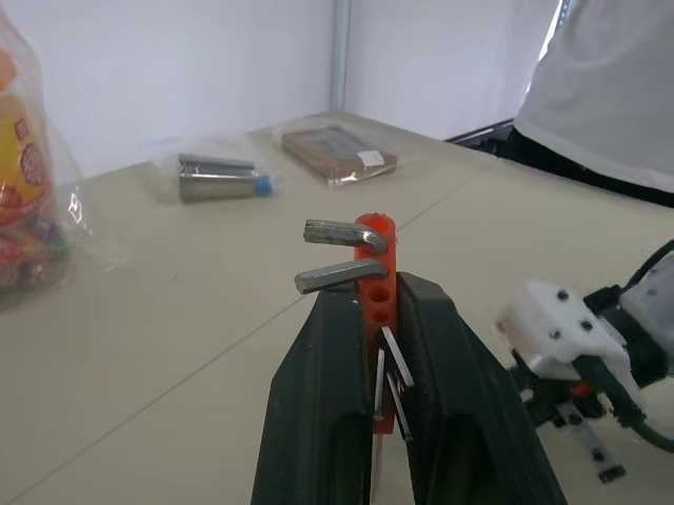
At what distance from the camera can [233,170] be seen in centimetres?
53.8

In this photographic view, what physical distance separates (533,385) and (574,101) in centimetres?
63.0

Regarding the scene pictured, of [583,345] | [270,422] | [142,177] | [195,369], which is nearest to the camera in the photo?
[270,422]

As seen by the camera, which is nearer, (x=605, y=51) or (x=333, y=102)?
(x=605, y=51)

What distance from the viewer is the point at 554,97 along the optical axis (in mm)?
699

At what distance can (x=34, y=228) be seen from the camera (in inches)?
15.55

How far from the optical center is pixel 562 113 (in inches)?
27.42

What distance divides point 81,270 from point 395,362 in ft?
1.419

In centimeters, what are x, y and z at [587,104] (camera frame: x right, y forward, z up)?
(40.7, 66.7, 24.2)

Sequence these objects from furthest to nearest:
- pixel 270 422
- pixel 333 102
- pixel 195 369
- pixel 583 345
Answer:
pixel 333 102 → pixel 195 369 → pixel 583 345 → pixel 270 422

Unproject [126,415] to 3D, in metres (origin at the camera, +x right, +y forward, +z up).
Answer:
(-0.146, 0.286, -0.113)

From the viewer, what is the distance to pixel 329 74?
0.947 m

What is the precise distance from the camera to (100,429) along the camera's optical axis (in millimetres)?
275

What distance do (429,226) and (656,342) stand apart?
33.2cm

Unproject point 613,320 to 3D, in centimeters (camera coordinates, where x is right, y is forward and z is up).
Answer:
(15.5, 23.0, -3.8)

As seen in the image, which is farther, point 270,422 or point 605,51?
point 605,51

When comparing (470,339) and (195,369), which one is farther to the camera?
(195,369)

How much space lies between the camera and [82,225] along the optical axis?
0.476m

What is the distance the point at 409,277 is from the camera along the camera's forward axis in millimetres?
87

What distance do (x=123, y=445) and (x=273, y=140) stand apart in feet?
1.898

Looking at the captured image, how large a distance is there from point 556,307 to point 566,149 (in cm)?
61.5

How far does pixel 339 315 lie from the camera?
7.4 cm
